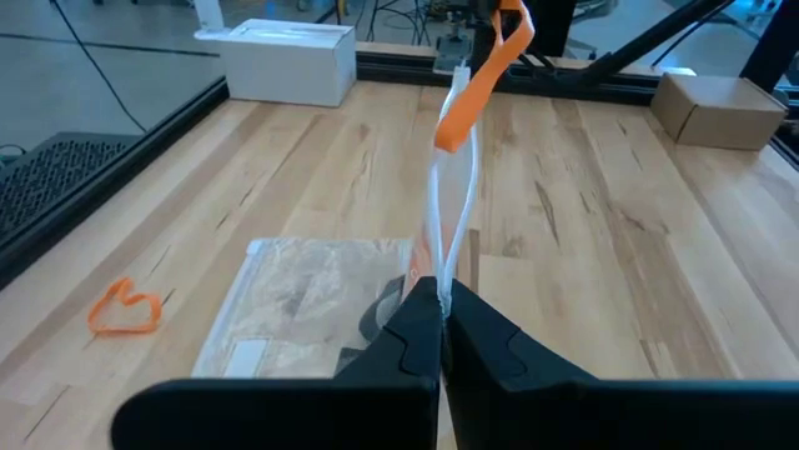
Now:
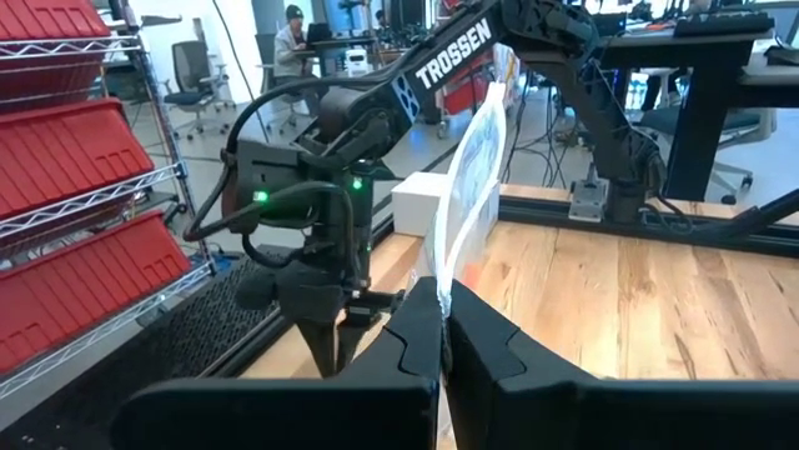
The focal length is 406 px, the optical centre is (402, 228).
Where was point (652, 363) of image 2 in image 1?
[514, 211]
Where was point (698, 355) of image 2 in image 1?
[556, 199]
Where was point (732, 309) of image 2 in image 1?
[585, 154]
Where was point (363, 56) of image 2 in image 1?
out of view
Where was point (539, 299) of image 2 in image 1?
[402, 159]
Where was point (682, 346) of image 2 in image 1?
[542, 193]
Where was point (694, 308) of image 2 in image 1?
[553, 155]
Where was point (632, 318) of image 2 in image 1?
[496, 170]
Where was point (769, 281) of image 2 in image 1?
[616, 127]
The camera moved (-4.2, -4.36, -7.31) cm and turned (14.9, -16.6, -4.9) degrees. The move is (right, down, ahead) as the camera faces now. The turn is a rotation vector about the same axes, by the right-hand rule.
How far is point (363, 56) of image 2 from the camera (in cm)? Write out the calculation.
In image 1: out of view, so can't triangulate
Depth ≈ 329.8 cm
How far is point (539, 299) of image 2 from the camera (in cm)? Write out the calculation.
In image 1: (402, 159)
Lens distortion: small
Corrected for the turn = (402, 159) rotated by (-14.9, 16.6, 4.9) degrees = (525, 271)
Parallax in y = 271 − 299 = -28 px
Pixels from centre = 271 − 228 = 43 px
Depth = (focal length × move down − pixels from centre × move ahead) ÷ parallax = (406 × (-4.36) − 43 × (-7.31)) ÷ (-28) = (-1770.16 − (-314.33)) ÷ (-28) = -1455.83 ÷ (-28) = 52.0 cm
